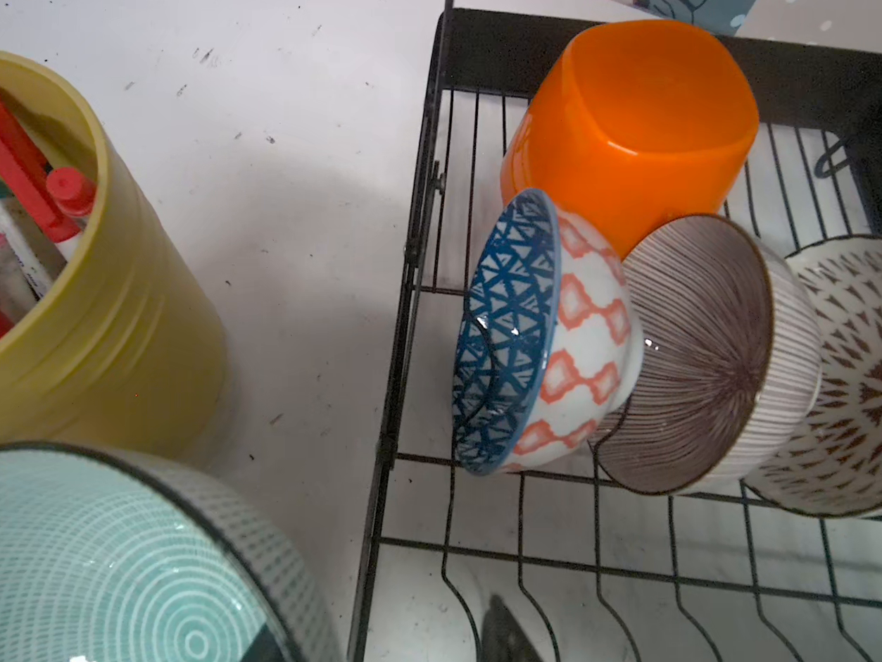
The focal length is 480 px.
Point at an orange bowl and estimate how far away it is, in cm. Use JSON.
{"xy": [636, 133], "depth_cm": 20.9}
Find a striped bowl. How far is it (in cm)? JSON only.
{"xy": [740, 339], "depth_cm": 20.3}
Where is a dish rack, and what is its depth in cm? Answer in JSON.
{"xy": [824, 635], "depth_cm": 22.2}
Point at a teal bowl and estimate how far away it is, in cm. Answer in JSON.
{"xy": [124, 577], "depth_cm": 12.3}
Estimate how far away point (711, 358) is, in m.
0.221
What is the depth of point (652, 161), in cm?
20.9
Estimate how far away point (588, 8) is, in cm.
40.0
